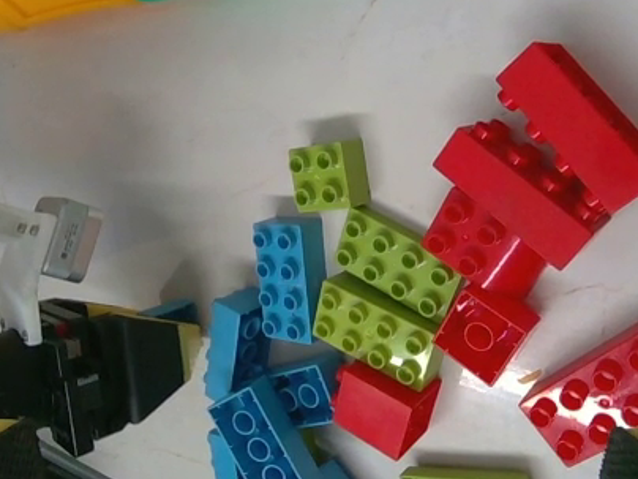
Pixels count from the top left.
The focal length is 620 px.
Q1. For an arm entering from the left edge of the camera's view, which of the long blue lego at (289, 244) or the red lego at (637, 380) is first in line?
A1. the long blue lego

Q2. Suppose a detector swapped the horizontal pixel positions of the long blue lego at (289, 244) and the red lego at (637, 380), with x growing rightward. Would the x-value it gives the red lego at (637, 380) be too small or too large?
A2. too small

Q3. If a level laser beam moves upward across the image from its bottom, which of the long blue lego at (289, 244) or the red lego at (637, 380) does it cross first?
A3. the red lego

